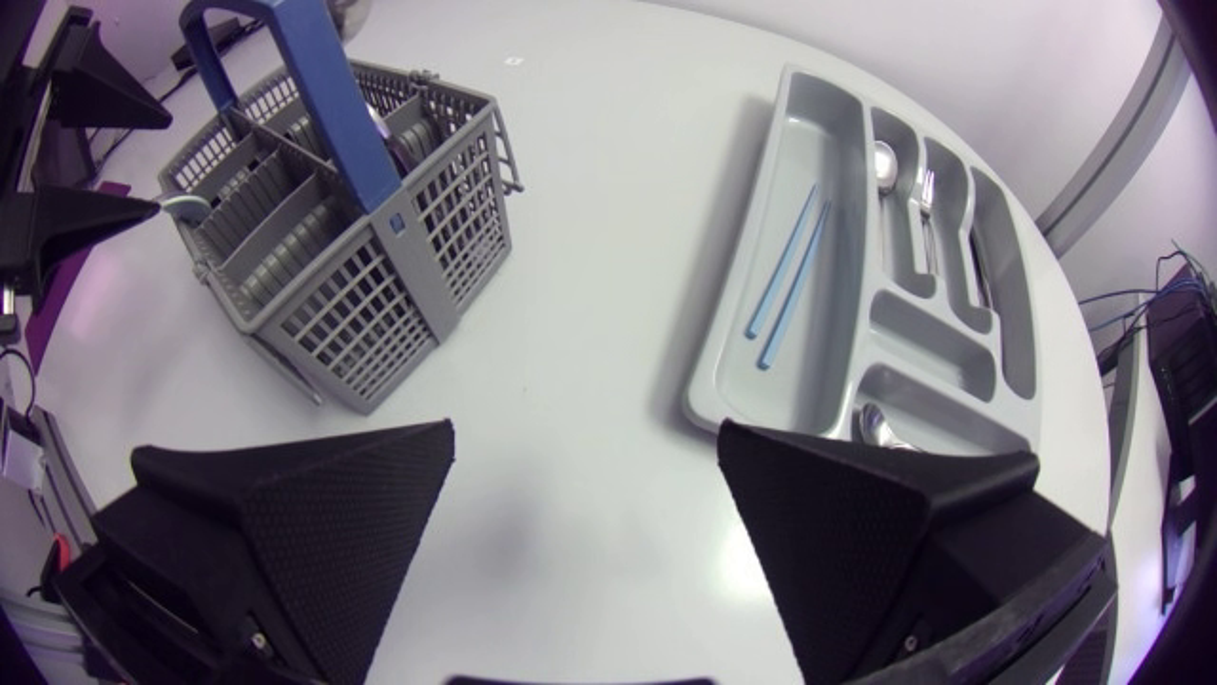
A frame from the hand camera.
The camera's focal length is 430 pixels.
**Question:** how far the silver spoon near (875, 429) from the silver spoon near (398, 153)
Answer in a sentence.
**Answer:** They're about 31.2cm apart.

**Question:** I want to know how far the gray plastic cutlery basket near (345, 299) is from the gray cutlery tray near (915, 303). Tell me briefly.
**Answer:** Somewhere around 31.8cm.

